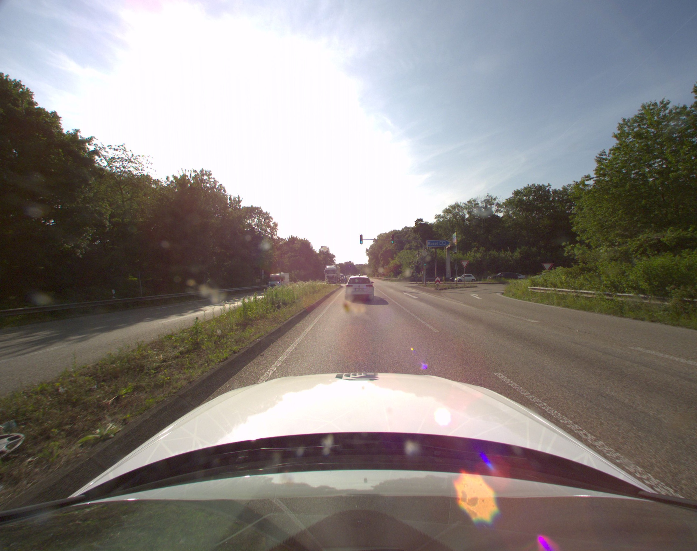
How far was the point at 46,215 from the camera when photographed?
48.5 feet

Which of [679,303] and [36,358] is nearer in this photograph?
[36,358]

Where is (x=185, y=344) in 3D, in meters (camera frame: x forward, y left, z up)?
(4.97, 3.19, -1.33)

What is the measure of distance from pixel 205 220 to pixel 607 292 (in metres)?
29.9

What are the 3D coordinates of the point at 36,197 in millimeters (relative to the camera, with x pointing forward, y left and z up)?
(13866, 16864, 4003)

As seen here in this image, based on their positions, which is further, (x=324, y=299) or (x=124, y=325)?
(x=324, y=299)

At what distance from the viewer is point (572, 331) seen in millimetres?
6925

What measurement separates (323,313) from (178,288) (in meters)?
27.0

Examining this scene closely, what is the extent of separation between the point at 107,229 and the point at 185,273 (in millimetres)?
15398

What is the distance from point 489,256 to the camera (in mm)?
61713

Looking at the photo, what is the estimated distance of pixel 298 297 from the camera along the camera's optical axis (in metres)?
14.6

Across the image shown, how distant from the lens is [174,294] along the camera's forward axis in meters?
26.4

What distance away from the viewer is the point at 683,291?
8.14 meters

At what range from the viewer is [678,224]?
12.5m

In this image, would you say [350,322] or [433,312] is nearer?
[350,322]

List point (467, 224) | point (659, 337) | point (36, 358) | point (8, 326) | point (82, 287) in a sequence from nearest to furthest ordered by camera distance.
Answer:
point (36, 358), point (659, 337), point (8, 326), point (82, 287), point (467, 224)

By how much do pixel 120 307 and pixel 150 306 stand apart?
2145 mm

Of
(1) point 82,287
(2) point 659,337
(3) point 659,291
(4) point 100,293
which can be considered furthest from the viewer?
(1) point 82,287

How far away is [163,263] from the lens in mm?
24472

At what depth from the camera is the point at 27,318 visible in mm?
12529

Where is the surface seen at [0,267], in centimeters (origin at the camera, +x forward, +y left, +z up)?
(1552, 2100, 39)

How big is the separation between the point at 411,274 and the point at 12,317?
55130 millimetres

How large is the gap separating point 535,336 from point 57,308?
2121 centimetres
